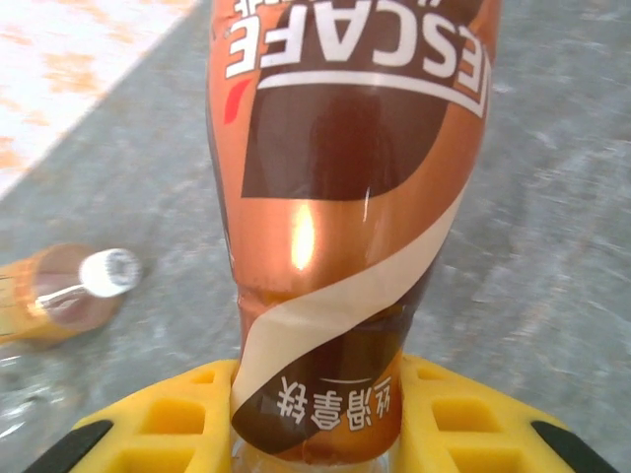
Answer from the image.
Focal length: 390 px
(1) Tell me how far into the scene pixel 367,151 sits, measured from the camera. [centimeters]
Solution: 6.0
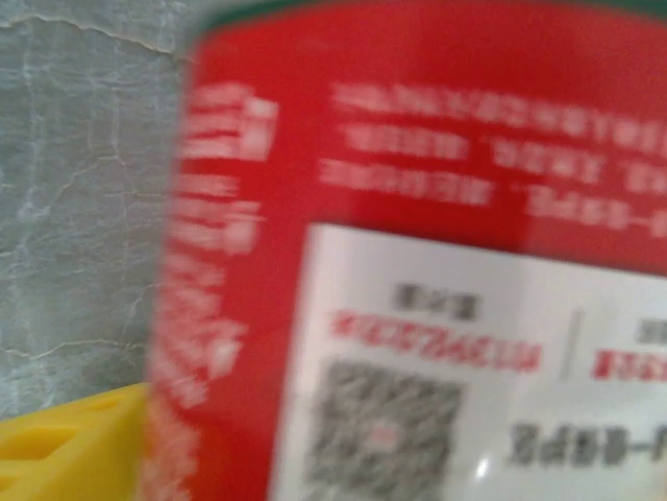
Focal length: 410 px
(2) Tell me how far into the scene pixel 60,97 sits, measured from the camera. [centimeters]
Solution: 9.3
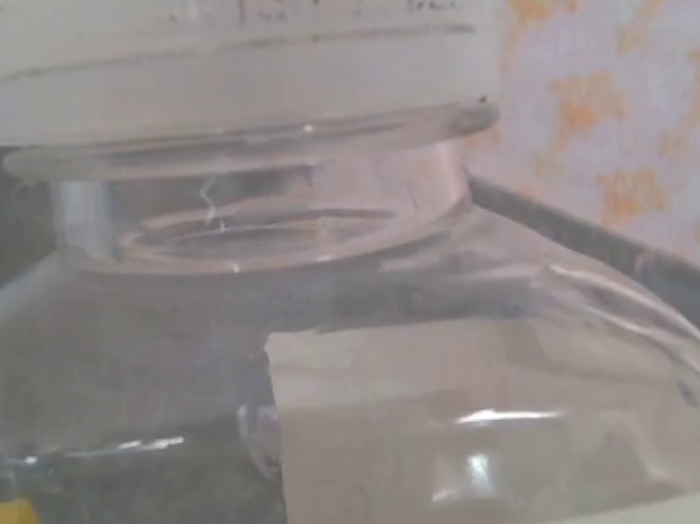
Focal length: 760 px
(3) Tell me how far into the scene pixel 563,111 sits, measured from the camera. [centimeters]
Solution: 58.5
